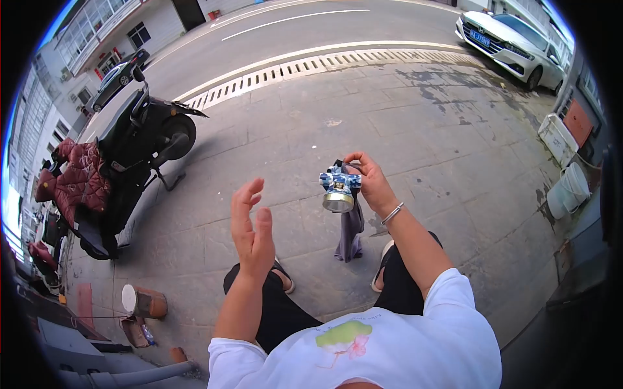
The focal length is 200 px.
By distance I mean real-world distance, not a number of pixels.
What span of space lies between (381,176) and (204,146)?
150.7 centimetres

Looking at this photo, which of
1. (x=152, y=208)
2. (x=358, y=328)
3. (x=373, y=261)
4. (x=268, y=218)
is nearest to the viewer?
(x=268, y=218)

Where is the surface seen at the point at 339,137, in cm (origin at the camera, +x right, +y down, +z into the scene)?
(19.3, -38.3, 127.4)

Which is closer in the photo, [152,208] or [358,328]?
[358,328]

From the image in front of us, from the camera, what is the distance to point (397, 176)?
1039 mm

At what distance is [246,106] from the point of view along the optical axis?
1.681 m

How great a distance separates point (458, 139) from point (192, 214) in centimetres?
189.9

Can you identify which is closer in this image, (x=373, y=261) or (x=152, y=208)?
(x=373, y=261)

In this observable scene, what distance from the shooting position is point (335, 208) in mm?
321

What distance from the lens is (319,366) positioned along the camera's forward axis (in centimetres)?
21.5

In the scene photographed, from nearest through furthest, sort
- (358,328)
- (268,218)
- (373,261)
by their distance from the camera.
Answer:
(268,218) < (358,328) < (373,261)

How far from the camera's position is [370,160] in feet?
1.177

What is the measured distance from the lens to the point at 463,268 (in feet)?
2.350

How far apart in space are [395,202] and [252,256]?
0.258 metres

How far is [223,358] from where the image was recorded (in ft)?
0.733

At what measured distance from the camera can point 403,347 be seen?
19.1cm

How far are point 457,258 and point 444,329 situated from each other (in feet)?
2.556

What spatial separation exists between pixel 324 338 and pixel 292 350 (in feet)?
0.202

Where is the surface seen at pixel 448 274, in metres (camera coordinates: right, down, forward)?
(0.256, 0.147, 0.283)

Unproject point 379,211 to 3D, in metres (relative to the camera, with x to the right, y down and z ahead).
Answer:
(0.130, 0.030, 0.356)

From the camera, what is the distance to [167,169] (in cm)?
135.4

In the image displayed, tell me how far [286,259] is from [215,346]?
0.642m
